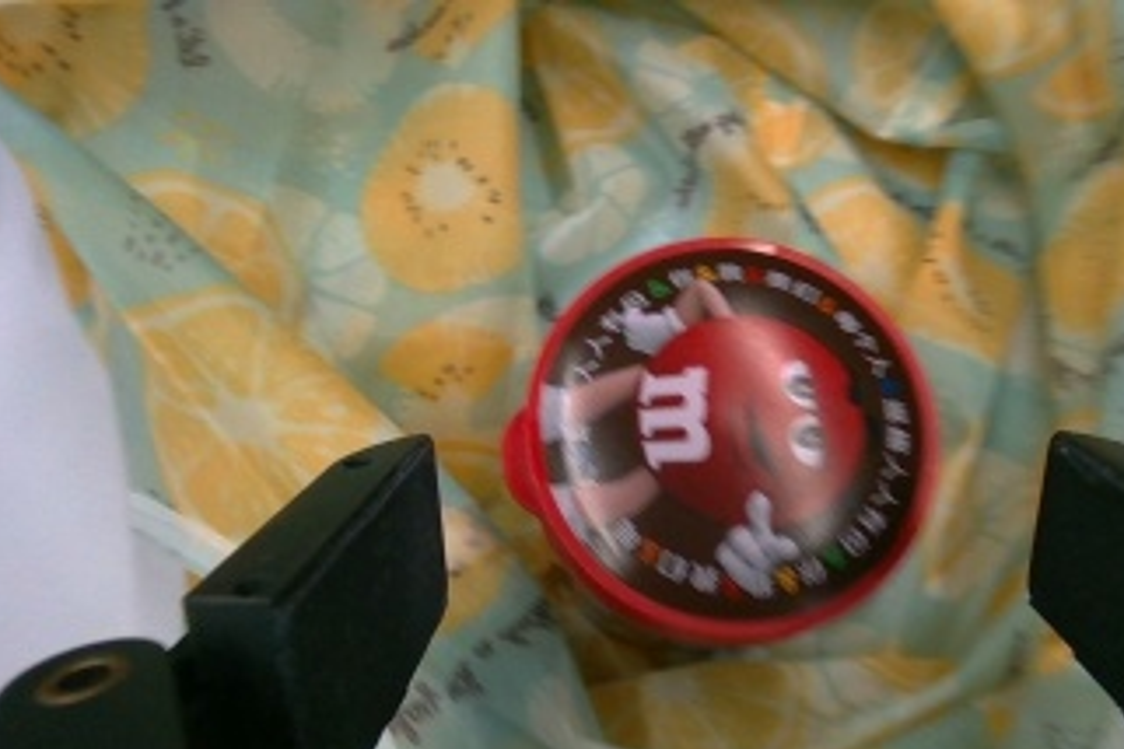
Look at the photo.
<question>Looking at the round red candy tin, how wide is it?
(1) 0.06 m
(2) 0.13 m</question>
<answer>(1)</answer>
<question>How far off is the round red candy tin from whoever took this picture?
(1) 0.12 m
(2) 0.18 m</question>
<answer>(1)</answer>
